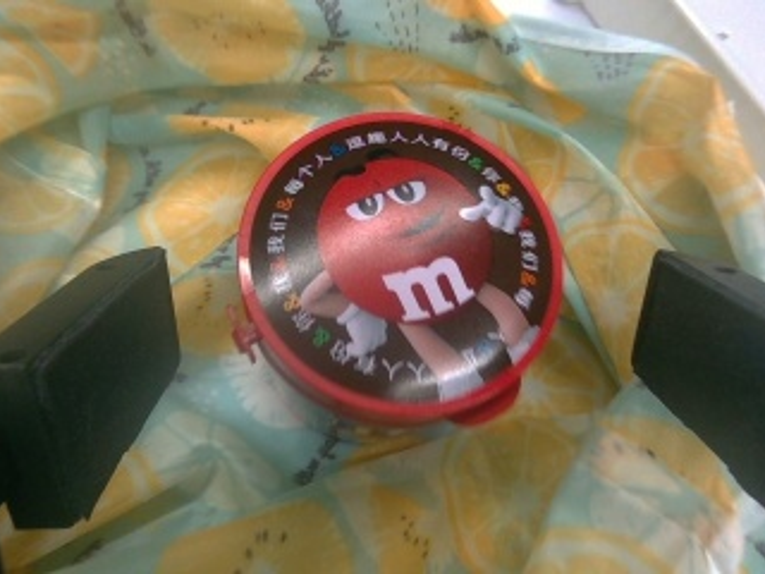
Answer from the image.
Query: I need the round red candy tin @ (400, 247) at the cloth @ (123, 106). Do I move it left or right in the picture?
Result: left
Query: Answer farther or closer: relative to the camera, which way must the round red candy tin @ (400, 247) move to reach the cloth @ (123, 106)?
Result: farther
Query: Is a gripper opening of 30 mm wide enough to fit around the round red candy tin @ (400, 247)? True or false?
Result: false
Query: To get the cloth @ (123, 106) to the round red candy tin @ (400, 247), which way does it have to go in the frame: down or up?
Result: down
